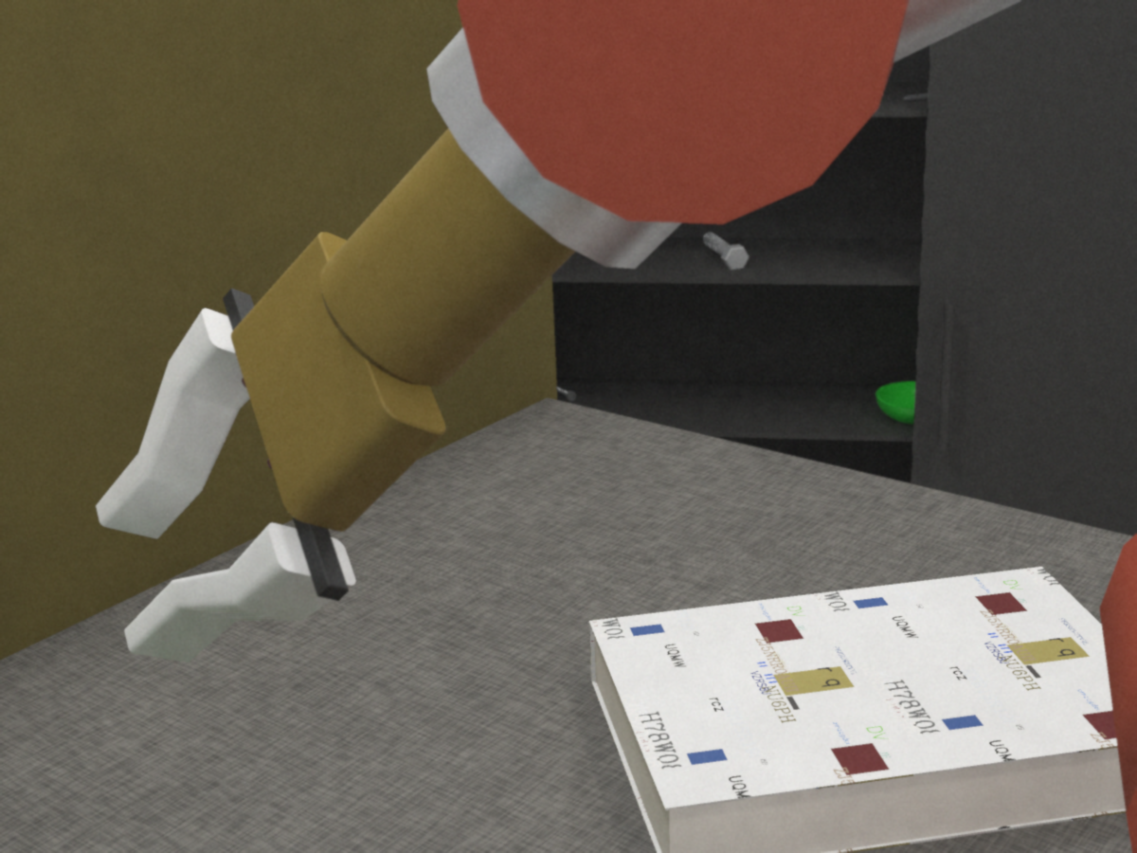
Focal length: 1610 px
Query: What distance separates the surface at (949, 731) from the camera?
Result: 68.6 cm.
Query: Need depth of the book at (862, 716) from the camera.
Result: 69.9 cm.
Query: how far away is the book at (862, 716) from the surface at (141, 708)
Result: 35.2 cm.
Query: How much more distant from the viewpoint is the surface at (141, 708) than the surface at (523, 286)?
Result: 34.1 cm.
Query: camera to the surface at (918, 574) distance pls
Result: 89.7 cm.
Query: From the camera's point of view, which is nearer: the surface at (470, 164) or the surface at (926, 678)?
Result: The surface at (470, 164).
